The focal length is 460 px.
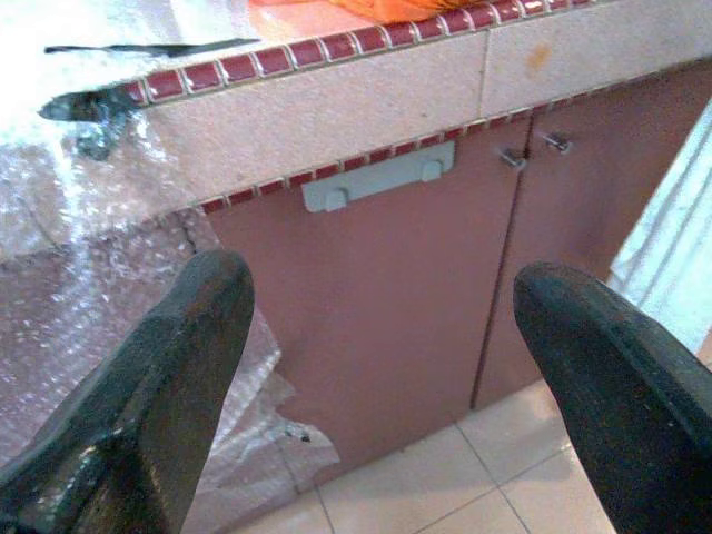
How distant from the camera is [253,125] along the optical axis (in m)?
0.274

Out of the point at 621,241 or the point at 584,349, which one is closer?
the point at 584,349

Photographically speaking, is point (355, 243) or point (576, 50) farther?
point (355, 243)

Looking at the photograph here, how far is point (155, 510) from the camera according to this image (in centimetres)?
6.3

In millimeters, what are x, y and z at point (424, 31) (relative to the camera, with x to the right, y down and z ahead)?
(40, -148, 282)

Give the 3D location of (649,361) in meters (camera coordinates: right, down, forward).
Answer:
(0.043, 0.014, 0.066)

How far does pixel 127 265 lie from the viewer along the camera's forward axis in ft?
0.955

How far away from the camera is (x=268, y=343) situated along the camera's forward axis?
40.7cm

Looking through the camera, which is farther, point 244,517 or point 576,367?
point 244,517

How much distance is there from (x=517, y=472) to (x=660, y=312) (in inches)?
15.97

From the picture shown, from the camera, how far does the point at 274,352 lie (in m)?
0.428

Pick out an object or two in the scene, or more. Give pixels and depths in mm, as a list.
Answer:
- grey handle (378, 184): 406 mm
- cabinet doors (389, 302): 534 mm

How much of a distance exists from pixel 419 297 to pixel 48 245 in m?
0.394

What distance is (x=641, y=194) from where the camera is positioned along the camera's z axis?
604mm

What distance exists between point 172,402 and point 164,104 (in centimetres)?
22.7

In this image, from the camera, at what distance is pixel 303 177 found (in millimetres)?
316

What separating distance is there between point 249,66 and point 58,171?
11.9cm

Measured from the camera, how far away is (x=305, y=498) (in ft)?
2.707
